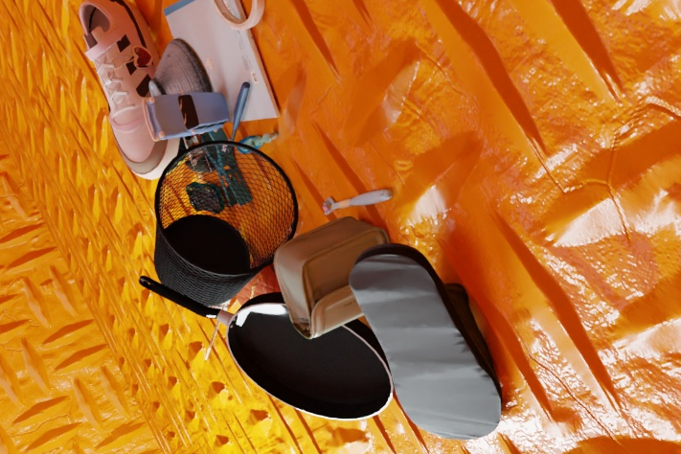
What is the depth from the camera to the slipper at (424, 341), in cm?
89.7
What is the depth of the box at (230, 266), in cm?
138.4
